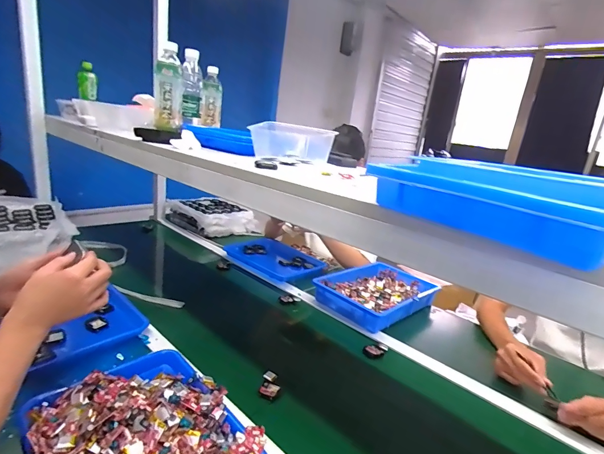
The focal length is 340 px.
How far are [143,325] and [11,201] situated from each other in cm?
64.2

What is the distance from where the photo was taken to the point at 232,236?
4.742ft

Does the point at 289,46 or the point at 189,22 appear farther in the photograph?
the point at 289,46

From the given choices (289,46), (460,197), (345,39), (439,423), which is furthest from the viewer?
(345,39)

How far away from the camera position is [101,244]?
1124 mm

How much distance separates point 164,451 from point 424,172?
1.531 feet

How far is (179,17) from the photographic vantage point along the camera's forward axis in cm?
136.3

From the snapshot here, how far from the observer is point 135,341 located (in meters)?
0.736

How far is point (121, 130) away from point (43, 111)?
382 mm

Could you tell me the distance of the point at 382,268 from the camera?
1185 millimetres

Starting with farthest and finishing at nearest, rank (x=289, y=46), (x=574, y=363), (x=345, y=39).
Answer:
(x=345, y=39) > (x=289, y=46) > (x=574, y=363)

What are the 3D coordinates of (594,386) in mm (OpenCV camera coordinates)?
(732, 401, 857)

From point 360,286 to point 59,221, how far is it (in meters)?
0.891

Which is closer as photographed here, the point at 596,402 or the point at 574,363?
the point at 596,402

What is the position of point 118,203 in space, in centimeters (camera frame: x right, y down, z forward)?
(-109.1, -13.7, 203.6)

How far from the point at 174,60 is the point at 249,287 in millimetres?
634

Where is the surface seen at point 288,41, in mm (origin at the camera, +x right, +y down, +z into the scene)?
(-88, -1217, 2242)

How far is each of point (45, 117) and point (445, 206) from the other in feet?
4.413

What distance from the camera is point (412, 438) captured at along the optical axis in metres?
0.529

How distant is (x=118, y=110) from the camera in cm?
91.5

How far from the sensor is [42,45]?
3.444 ft

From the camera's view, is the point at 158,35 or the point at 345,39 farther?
the point at 345,39

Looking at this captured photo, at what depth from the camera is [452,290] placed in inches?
76.50
